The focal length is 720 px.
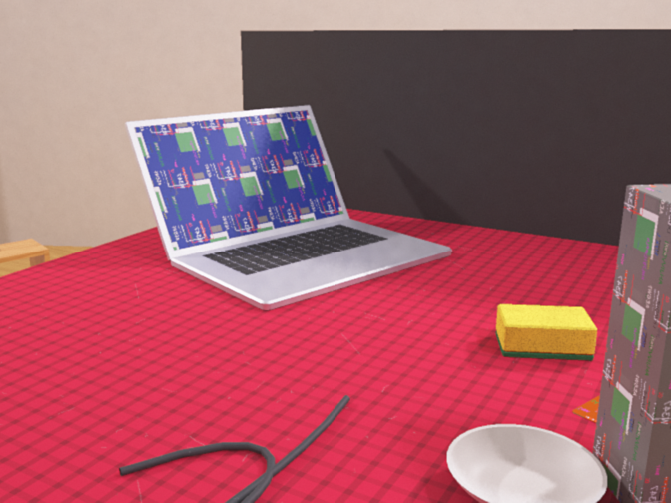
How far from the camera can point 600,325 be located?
0.82 metres

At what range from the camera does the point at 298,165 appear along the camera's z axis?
1188 millimetres

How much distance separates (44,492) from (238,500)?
14.4 centimetres

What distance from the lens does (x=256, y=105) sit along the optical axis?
1375 mm

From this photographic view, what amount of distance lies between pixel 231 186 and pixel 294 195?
115 millimetres

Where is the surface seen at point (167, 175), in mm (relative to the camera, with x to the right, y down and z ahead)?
(-246, -112, 1040)

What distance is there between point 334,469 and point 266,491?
5.7 centimetres

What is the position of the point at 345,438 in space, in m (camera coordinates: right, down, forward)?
(0.008, 0.153, 0.589)

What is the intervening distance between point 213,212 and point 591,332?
574mm

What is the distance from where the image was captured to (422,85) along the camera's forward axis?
119.9 centimetres

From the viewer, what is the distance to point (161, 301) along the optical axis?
2.880ft

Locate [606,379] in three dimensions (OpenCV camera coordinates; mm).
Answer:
(196, 93, 528)

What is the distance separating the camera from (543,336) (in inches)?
28.59

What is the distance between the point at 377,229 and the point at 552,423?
1.908 ft

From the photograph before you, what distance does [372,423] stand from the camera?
0.61m

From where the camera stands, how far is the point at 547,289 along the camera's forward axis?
3.039ft

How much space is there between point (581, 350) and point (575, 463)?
21.2 centimetres

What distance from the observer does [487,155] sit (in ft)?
3.86
